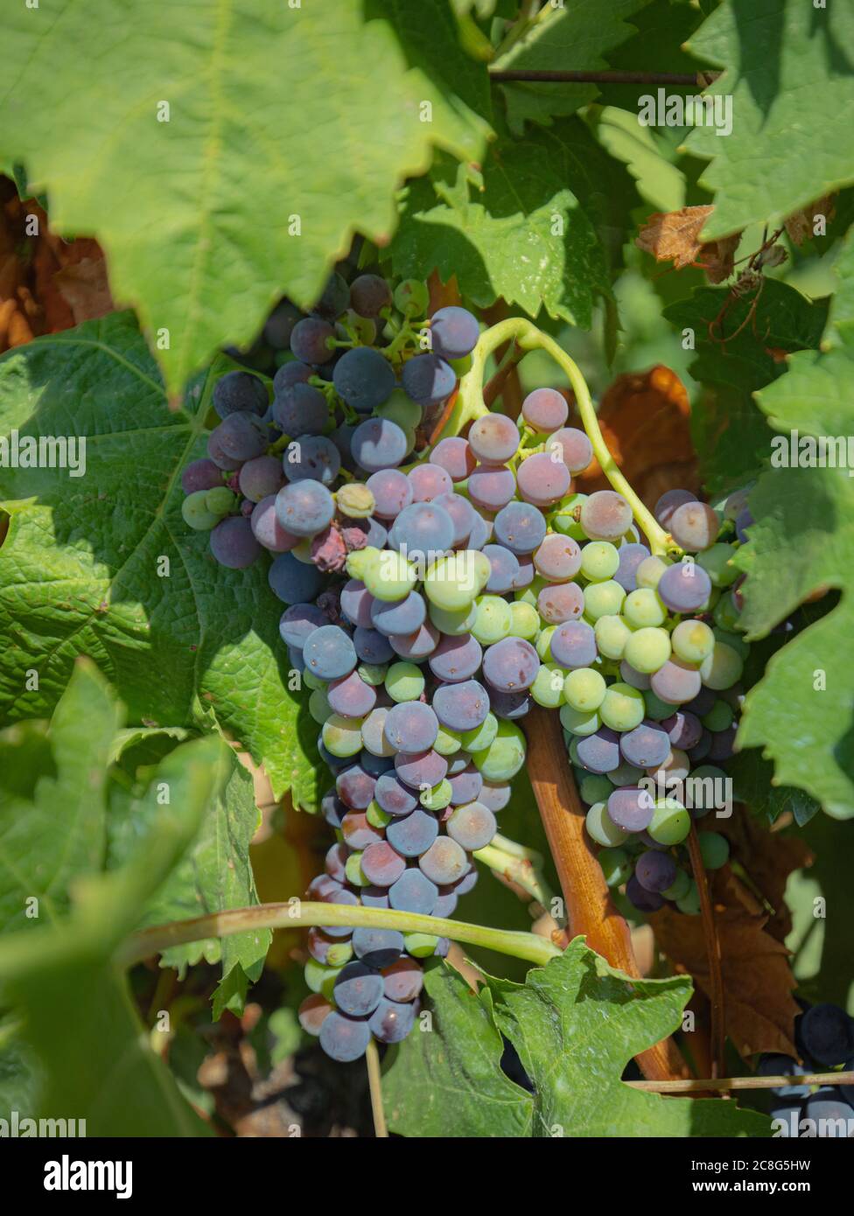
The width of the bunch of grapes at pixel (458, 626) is eleven centimetres.
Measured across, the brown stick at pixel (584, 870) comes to one centimetre.
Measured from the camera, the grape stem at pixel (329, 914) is thirty-four centimetres away.
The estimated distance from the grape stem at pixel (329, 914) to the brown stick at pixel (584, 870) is seven centimetres.
